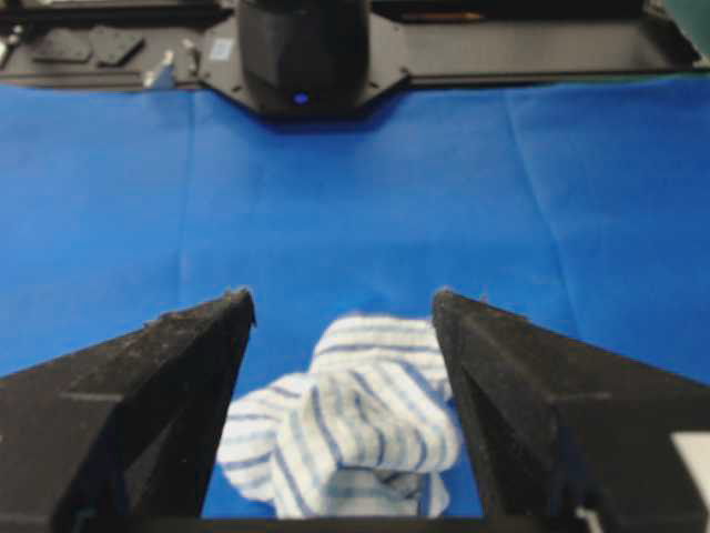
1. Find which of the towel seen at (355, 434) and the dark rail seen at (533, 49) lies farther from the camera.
the dark rail
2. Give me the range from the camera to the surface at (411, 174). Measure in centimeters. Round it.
61 centimeters
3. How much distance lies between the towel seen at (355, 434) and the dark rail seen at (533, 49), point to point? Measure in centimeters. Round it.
55 centimeters
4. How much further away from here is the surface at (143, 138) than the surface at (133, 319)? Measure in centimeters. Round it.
14 centimeters
